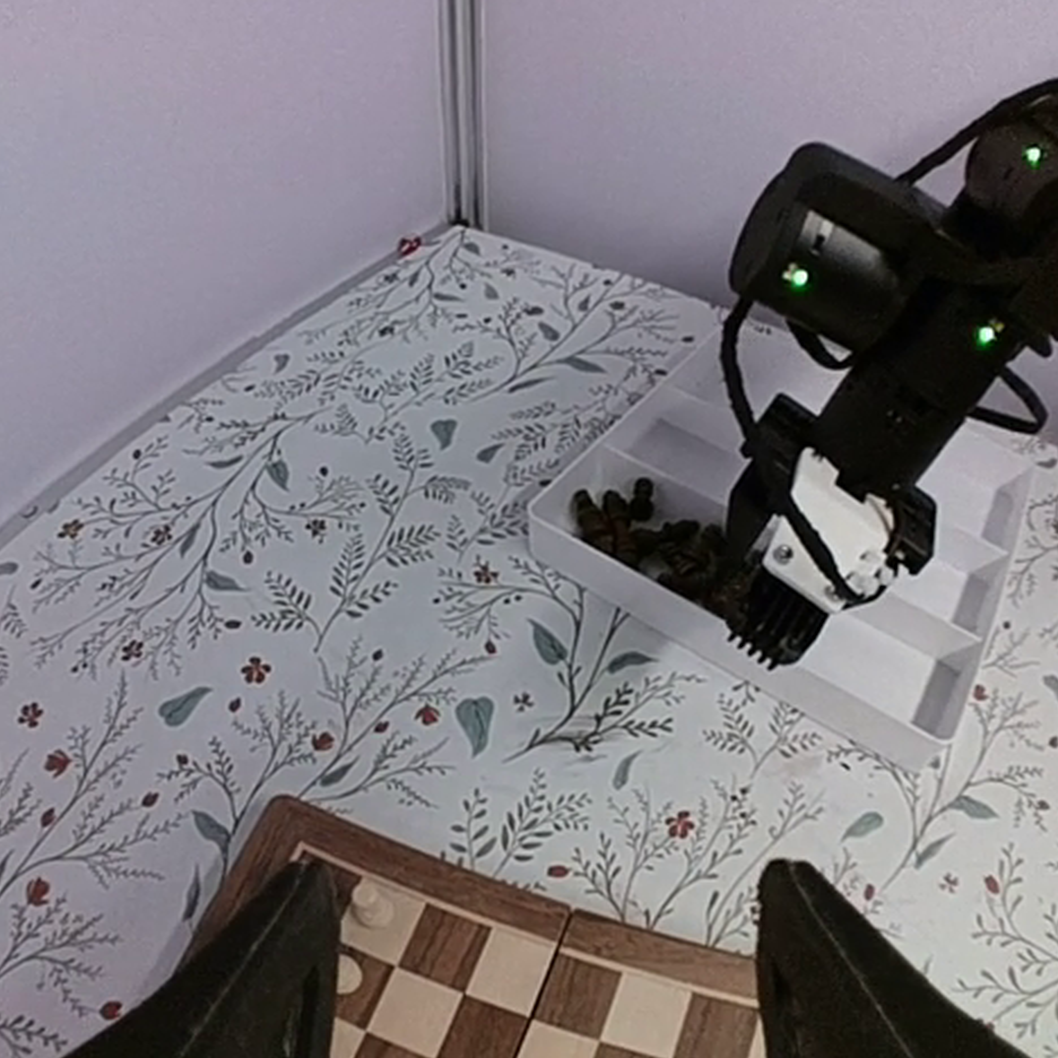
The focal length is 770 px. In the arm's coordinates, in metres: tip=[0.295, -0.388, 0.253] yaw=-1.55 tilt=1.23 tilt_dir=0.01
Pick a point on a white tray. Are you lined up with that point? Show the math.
White tray: pixel (885, 679)
Going straight down, the gripper lands at: (525, 1046)
Gap right in the picture ≈ 0.199 m
Gap up in the picture ≈ 0.185 m
Picture right, in the arm's axes = (cos(yaw), sin(yaw)) = (cos(-1.55), sin(-1.55)) = (0.021, -1.000)
Picture up, in the arm's axes = (-sin(yaw), cos(yaw)) = (1.000, 0.021)
Move = gap right × picture right + gap up × picture up = 0.199 × (0.021, -1.000) + 0.185 × (1.000, 0.021) = (0.189, -0.195) m
New position = tip + move = (0.295, -0.388) + (0.189, -0.195) = (0.484, -0.583) m
Distance to move = √(0.189² + (-0.195)²) = 0.272 m
Lined up (within 0.02 m)? 0.272 ≥ 0.02, so no
